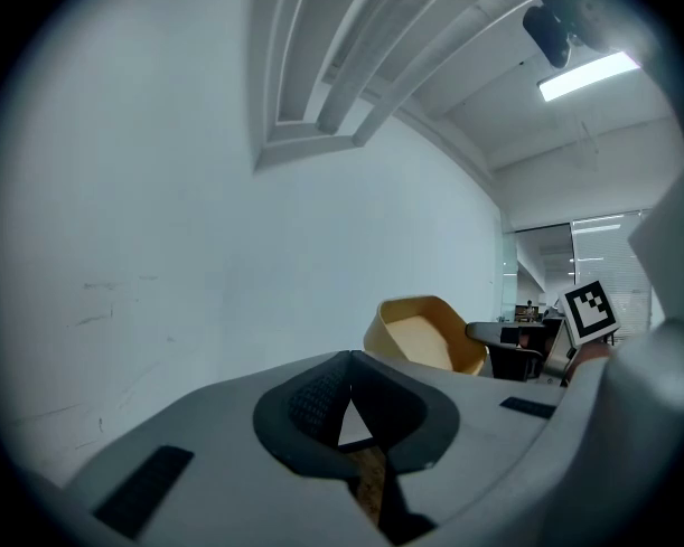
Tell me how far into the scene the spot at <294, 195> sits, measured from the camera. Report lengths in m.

0.29

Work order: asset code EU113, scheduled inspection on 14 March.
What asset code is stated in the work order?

EU113

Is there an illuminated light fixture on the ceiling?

Yes, an illuminated light fixture is visible on the ceiling.

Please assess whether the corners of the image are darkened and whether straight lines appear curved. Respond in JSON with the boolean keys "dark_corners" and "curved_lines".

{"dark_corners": true, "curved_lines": true}

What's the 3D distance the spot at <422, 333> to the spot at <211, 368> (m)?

0.46

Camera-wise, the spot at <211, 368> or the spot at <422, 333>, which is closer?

spot at <422, 333>

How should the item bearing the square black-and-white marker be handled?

It should be handled without covering, scratching or soiling the printed pattern, so that the marker remains readable.

